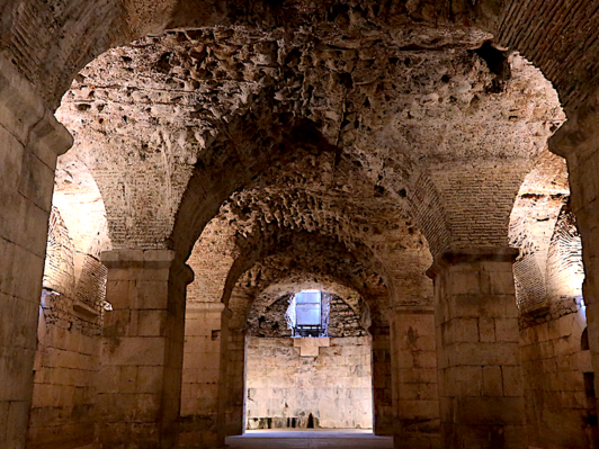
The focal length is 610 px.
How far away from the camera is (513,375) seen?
675cm

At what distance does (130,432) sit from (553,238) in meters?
7.36

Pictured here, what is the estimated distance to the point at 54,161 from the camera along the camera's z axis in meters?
3.78

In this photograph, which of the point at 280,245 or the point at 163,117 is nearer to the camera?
the point at 163,117

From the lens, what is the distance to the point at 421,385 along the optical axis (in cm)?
1069

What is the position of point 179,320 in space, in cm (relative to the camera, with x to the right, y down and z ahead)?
(-150, 120, 763)

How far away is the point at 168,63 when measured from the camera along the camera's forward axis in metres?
5.82

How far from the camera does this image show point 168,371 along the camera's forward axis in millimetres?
7058

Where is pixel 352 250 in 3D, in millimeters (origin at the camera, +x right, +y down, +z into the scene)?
(1060, 513, 12036)

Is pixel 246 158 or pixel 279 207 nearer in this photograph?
pixel 246 158

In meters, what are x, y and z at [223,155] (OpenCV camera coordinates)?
(-0.92, -0.84, 7.44)

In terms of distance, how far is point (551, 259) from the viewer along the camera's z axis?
402 inches

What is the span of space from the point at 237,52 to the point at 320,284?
11.8 meters

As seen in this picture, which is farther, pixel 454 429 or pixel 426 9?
pixel 454 429

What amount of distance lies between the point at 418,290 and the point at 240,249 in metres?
3.39

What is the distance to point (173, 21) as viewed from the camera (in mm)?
4632

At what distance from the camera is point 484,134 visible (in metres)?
7.03

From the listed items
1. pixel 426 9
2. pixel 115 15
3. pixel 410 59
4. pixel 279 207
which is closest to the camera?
pixel 115 15

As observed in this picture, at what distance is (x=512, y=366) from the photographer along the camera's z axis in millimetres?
6775

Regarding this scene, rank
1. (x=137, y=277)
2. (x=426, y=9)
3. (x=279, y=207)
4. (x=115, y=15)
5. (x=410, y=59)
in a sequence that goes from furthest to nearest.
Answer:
1. (x=279, y=207)
2. (x=137, y=277)
3. (x=410, y=59)
4. (x=426, y=9)
5. (x=115, y=15)

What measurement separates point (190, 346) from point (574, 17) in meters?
9.17

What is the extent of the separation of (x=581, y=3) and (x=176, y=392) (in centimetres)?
598

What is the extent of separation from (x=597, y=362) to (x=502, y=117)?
396 centimetres
